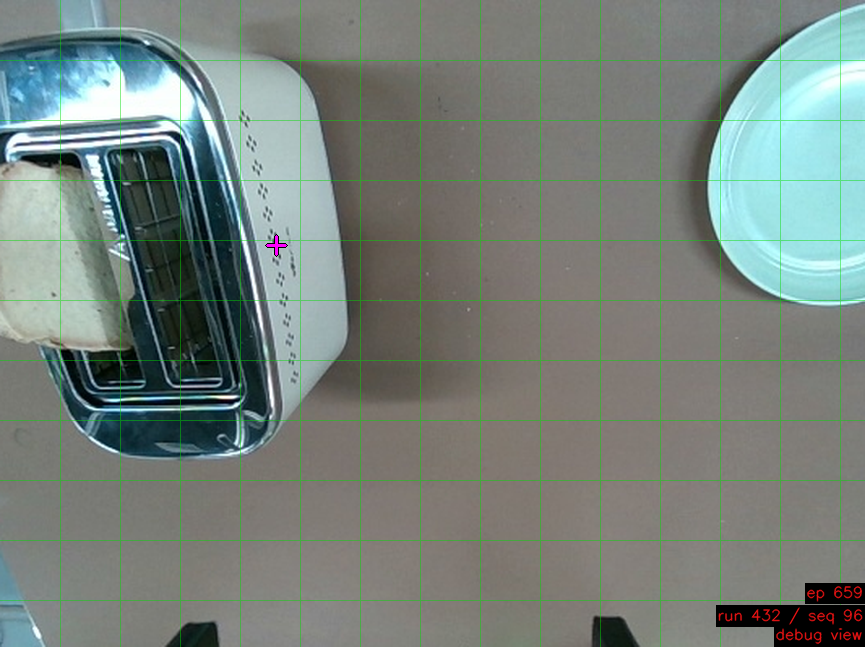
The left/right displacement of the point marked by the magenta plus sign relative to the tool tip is 9.7 cm to the left.
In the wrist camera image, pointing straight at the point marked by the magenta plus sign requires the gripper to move up.
